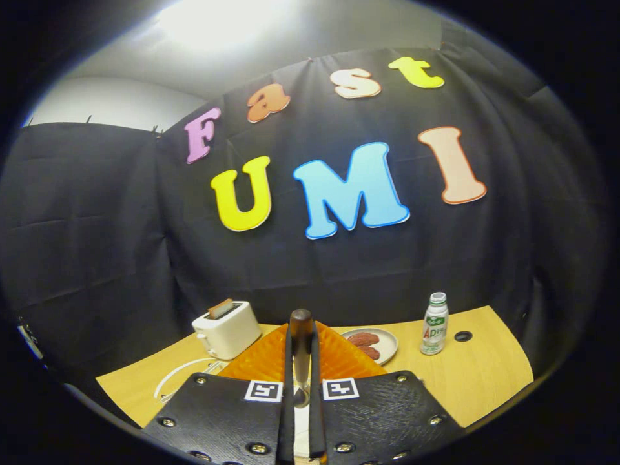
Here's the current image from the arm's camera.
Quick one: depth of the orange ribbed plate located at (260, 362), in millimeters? 84 millimeters.
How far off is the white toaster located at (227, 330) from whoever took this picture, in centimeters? 53.8 centimeters.
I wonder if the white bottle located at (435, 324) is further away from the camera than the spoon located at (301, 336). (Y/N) Y.
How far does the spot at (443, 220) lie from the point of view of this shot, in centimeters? 59.0 centimeters.
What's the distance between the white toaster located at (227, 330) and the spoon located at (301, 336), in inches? 22.0 inches.
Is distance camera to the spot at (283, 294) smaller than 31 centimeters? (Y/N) N.
